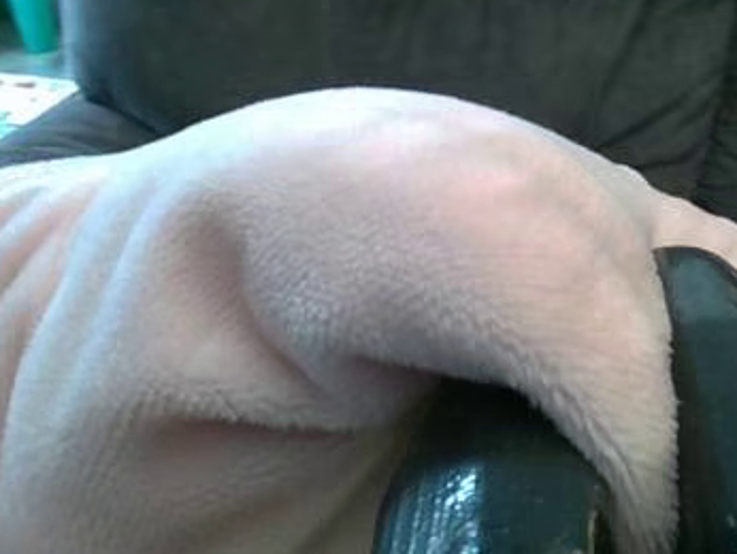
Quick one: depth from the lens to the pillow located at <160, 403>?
2.9 inches or so.
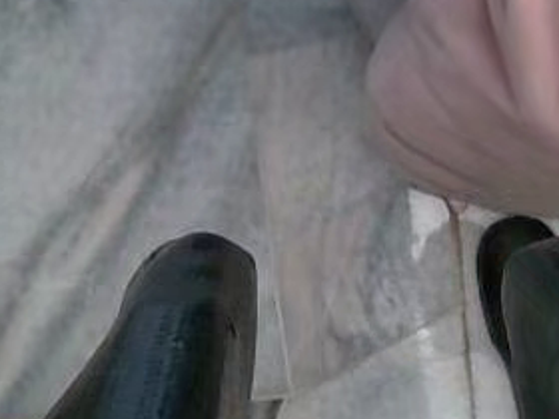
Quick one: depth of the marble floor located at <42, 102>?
26.5 inches or so.
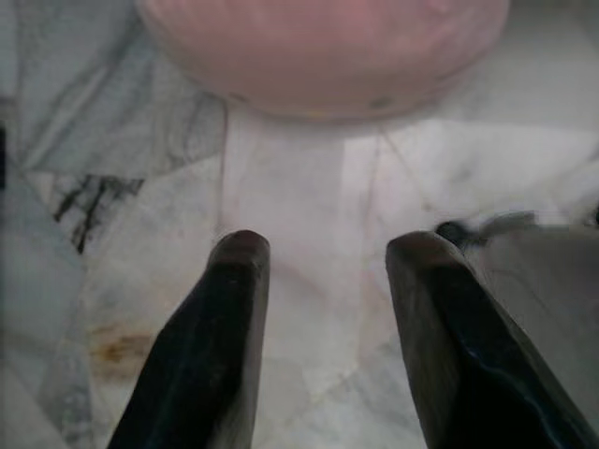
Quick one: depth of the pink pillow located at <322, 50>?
14.3 inches or so.
